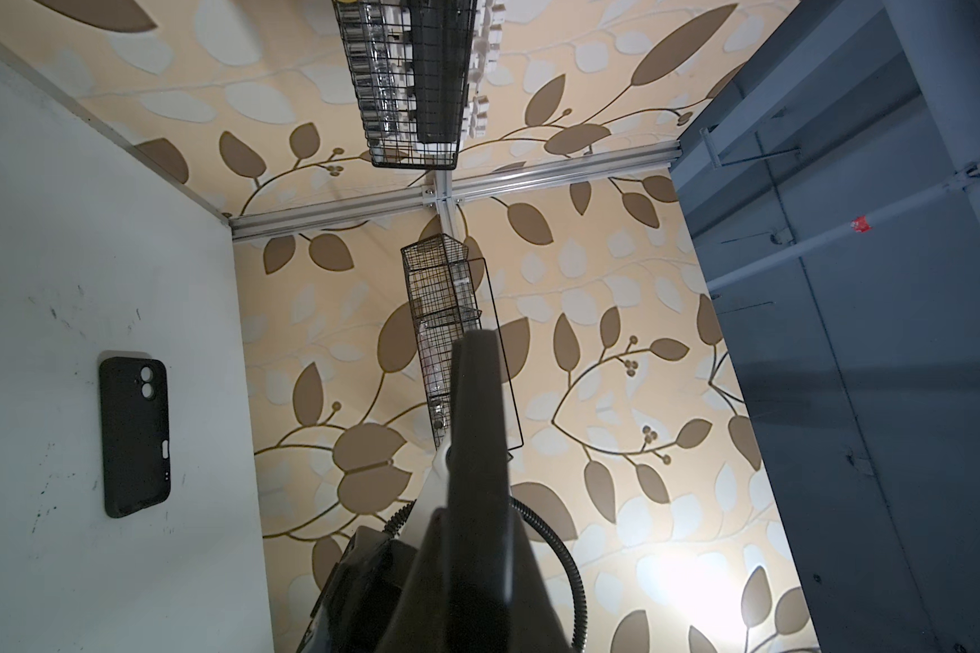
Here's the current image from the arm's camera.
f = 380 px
- What's the actual width across the black case, in m? Number only.
= 0.069
- Can you tell how far the black case is from the camera, in m? Number only.
= 0.405
